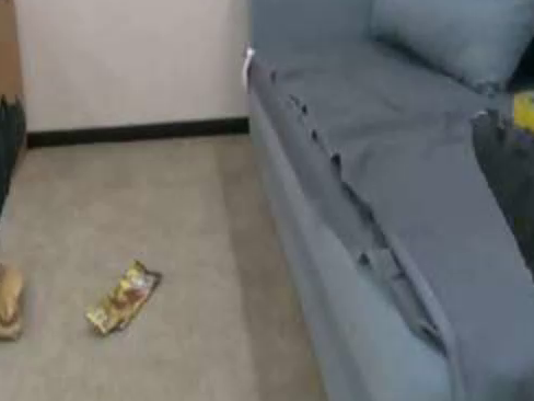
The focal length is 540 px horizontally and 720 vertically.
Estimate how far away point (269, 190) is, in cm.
138.1
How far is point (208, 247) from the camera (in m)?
1.358
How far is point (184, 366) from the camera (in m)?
1.003
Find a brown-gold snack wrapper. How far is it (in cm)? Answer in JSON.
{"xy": [113, 313], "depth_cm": 112.6}
